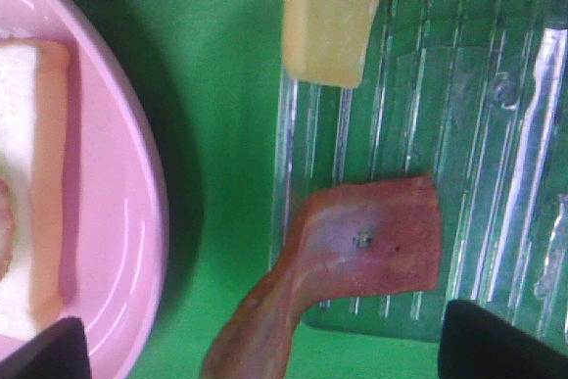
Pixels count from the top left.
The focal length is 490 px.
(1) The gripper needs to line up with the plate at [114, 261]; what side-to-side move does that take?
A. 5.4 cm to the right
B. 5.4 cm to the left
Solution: B. 5.4 cm to the left
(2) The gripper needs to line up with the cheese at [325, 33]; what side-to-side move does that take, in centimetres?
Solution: 1.8 cm to the right
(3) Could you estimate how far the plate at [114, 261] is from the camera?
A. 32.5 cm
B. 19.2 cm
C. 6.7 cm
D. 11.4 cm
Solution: B. 19.2 cm
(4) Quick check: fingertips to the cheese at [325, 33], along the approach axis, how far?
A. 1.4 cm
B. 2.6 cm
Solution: B. 2.6 cm
